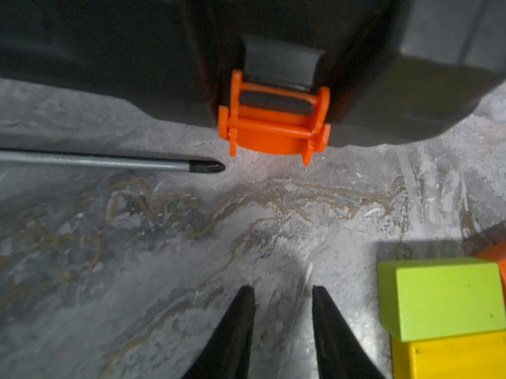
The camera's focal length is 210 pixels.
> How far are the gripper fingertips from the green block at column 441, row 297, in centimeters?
7.2 cm
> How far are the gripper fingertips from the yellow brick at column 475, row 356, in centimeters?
9.1 cm
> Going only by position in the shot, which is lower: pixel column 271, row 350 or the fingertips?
pixel column 271, row 350
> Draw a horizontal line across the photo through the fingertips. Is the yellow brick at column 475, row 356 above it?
no
